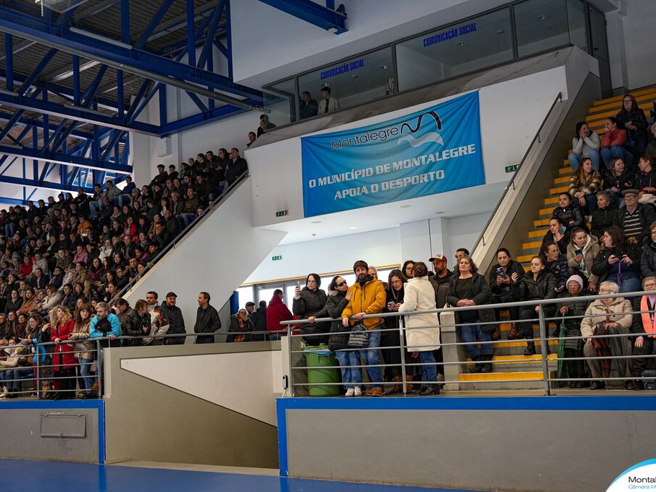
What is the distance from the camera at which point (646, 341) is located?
6.56m

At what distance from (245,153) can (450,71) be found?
17.3 feet

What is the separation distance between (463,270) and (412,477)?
237 cm

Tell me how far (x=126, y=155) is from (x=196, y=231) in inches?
479

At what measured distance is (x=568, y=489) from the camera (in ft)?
20.9

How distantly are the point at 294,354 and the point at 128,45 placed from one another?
28.1ft

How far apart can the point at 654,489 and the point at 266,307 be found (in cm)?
1122

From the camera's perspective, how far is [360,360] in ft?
27.4

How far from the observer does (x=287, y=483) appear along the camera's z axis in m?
7.99

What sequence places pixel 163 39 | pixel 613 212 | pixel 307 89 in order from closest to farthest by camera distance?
1. pixel 613 212
2. pixel 307 89
3. pixel 163 39

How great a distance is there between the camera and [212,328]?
12.7 m

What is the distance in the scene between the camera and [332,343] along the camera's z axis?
27.7 feet

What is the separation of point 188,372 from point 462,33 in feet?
26.6

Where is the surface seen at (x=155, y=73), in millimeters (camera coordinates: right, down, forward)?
(-3731, -3732, 15724)

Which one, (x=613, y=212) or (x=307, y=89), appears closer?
(x=613, y=212)

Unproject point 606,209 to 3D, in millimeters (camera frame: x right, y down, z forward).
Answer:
(3534, -466, 9132)

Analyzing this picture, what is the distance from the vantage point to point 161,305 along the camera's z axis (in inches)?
501

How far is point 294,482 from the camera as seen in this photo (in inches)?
315

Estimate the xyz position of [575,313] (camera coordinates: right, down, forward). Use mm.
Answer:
(2534, 693, 7370)

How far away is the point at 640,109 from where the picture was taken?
10791 millimetres

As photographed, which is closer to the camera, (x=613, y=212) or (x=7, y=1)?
(x=613, y=212)

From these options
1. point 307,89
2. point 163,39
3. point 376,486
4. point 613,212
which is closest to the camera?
point 376,486
